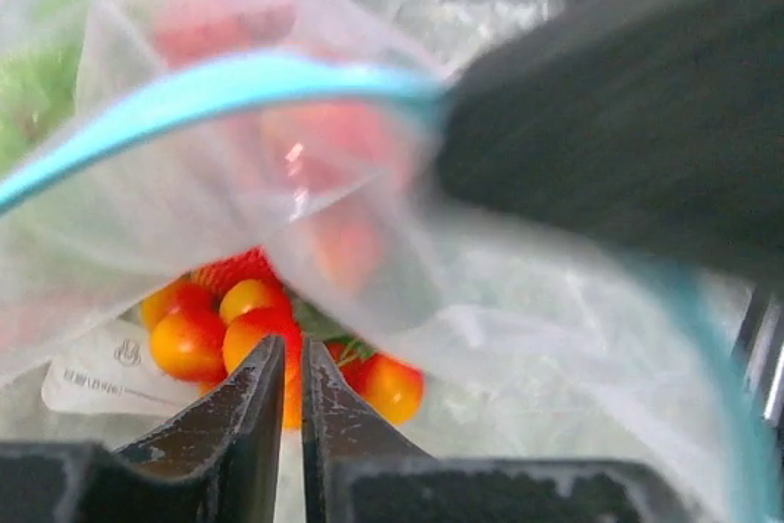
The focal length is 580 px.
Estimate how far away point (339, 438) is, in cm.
7.9
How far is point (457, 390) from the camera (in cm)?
26.0
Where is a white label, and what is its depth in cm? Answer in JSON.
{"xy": [106, 373], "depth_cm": 20.4}
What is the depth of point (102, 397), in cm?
20.1
